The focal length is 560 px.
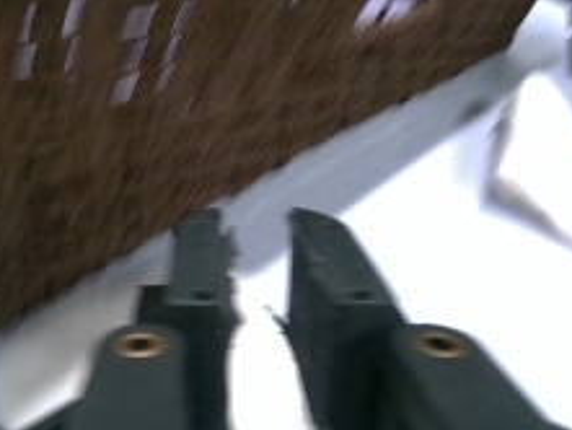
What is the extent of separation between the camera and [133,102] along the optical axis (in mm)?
141

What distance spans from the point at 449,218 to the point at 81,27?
0.613 feet

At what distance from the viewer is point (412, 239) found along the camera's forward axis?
0.241 metres

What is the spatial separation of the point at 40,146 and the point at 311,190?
13.7cm

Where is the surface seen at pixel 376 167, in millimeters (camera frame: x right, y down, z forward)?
(40, -22, 267)

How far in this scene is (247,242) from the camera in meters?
0.214

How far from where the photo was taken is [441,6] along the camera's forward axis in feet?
0.876

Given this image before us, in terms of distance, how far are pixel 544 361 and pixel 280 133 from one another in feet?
0.420

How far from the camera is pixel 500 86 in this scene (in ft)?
1.164

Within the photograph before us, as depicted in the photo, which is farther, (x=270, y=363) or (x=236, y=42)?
(x=270, y=363)

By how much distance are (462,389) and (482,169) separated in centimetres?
24.0

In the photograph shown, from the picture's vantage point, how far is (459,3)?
0.931 ft

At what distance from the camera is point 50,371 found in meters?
0.157

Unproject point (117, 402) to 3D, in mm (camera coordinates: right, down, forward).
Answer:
(-18, 20, 59)

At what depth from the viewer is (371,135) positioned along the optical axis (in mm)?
284

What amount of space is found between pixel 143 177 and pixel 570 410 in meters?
0.164

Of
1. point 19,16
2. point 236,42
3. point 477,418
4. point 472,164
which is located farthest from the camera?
point 472,164

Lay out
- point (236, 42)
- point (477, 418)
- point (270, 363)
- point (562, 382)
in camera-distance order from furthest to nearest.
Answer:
point (562, 382), point (270, 363), point (236, 42), point (477, 418)

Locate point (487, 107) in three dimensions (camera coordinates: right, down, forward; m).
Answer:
(0.110, -0.059, 0.333)

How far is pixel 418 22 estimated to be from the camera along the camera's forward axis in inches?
10.13

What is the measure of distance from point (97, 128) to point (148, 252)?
71 millimetres

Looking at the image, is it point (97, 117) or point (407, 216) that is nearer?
point (97, 117)

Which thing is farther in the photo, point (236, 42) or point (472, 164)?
point (472, 164)
